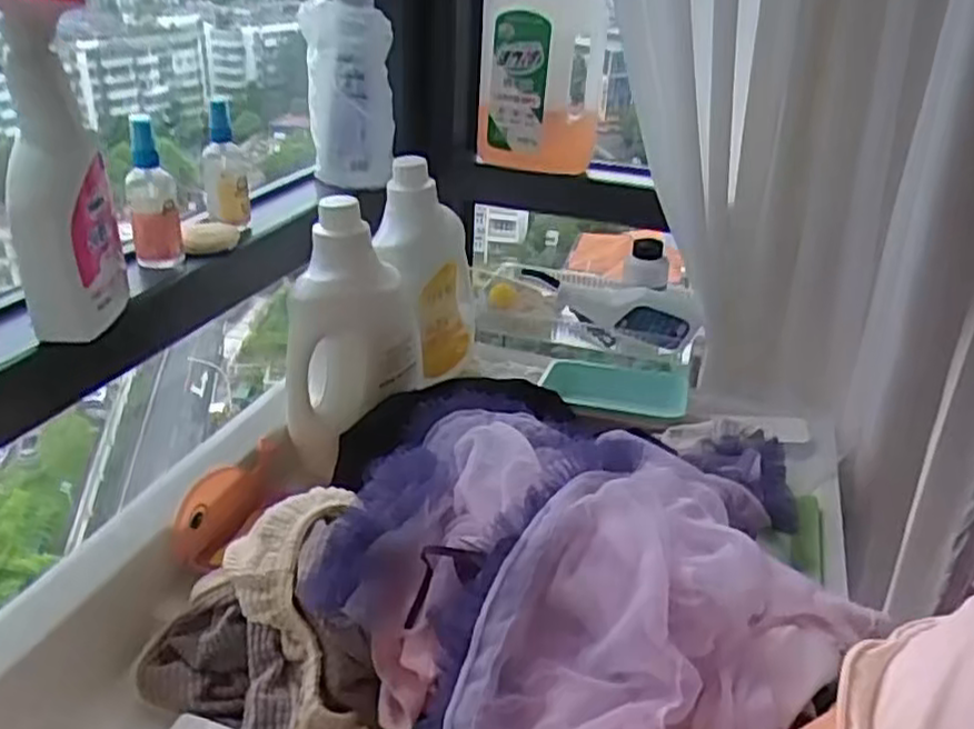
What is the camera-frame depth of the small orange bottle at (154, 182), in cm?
71.3
